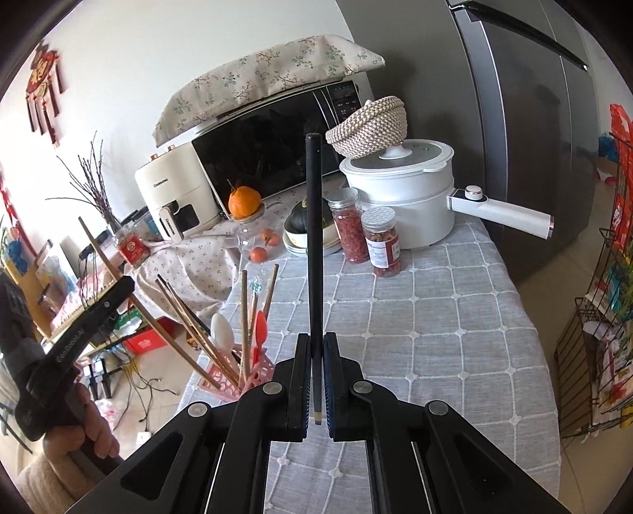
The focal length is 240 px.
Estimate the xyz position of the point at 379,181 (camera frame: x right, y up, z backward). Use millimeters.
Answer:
(104, 162, -379)

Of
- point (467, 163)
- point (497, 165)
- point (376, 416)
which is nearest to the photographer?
point (376, 416)

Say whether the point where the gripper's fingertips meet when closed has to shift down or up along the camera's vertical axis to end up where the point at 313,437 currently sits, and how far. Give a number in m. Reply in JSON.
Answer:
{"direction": "down", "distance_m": 0.171}

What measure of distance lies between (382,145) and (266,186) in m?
0.34

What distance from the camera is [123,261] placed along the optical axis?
75.7cm

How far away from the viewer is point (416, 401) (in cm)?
26.2

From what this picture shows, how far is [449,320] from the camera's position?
0.33 meters

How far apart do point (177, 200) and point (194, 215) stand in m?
0.07

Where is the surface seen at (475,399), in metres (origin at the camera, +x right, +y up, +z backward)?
(0.196, -0.151, -0.229)

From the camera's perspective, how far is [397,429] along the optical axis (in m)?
0.06

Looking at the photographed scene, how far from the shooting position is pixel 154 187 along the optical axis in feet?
1.87

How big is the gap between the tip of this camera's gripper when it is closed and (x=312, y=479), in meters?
0.23

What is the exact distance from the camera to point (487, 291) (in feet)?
1.09

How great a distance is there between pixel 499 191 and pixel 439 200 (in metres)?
0.20

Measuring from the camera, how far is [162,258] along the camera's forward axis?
681 millimetres

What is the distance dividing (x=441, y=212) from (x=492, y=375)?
0.987 ft

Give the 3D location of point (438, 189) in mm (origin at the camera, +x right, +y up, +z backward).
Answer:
(212, 156, -373)

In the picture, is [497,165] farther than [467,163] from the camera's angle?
No

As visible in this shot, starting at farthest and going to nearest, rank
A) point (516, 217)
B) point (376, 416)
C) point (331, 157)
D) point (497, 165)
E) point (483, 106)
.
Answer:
1. point (331, 157)
2. point (497, 165)
3. point (483, 106)
4. point (516, 217)
5. point (376, 416)

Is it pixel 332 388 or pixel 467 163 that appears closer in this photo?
pixel 332 388

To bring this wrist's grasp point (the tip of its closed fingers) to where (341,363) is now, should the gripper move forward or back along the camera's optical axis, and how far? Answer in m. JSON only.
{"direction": "back", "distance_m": 0.041}

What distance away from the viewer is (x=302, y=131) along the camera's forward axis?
0.54 m

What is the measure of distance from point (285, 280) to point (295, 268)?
0.04 metres

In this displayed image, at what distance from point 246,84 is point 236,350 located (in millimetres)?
564

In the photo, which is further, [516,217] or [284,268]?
[284,268]

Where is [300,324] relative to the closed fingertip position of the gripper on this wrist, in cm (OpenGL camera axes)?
(-3.3, -4.5, -29.5)

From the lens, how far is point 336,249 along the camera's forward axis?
537mm
